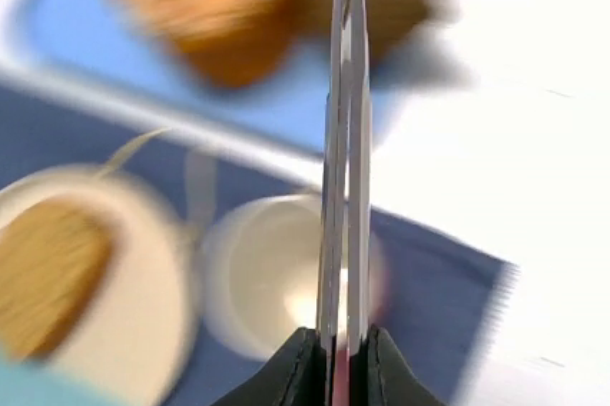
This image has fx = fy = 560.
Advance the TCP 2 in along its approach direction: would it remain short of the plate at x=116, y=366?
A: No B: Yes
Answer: B
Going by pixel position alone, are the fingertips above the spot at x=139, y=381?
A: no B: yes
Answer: B
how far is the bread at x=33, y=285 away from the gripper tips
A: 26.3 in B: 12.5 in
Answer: B
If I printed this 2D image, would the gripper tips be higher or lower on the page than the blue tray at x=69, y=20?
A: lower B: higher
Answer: A
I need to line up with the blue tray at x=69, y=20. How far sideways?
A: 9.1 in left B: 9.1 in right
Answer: A
